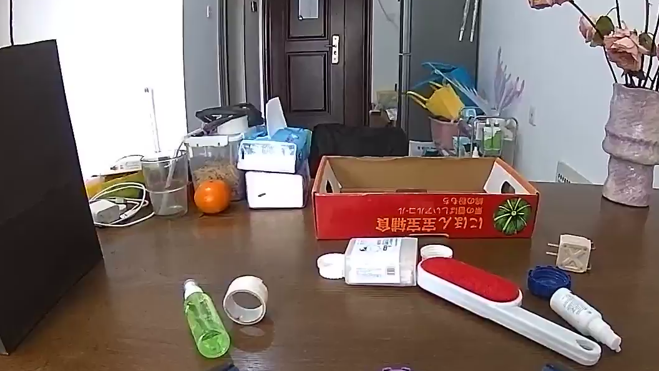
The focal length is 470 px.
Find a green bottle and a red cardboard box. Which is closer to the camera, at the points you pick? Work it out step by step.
Green bottle: at (208, 330), depth ≈ 41.1 cm
Red cardboard box: at (367, 197), depth ≈ 64.3 cm
Comparison: 41.1 < 64.3
Answer: green bottle
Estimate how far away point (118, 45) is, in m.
2.48
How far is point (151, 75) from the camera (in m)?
2.61
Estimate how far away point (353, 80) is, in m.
4.82
